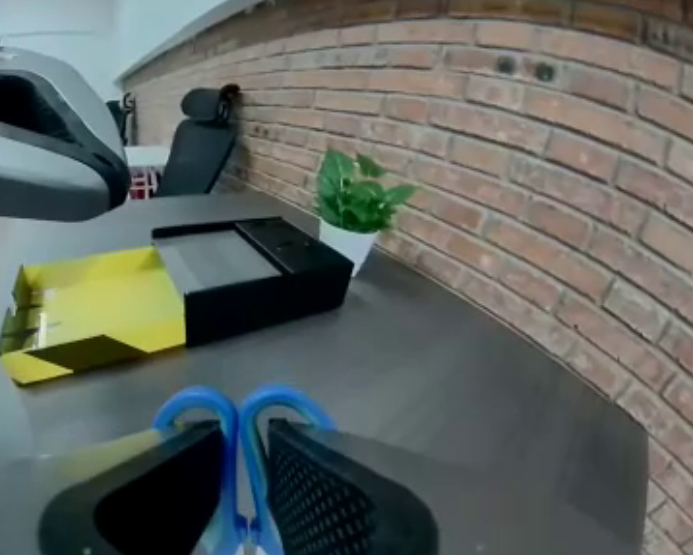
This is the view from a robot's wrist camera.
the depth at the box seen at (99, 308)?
Seen from the camera, the box seen at (99, 308) lies at a depth of 26.9 centimetres.
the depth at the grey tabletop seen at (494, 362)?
Seen from the camera, the grey tabletop seen at (494, 362) lies at a depth of 41.3 centimetres.
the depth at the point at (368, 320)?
Seen from the camera, the point at (368, 320) lies at a depth of 42.3 centimetres.
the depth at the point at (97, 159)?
Seen from the camera, the point at (97, 159) lies at a depth of 7.1 centimetres.
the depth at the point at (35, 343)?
Seen from the camera, the point at (35, 343) lies at a depth of 18.9 centimetres.
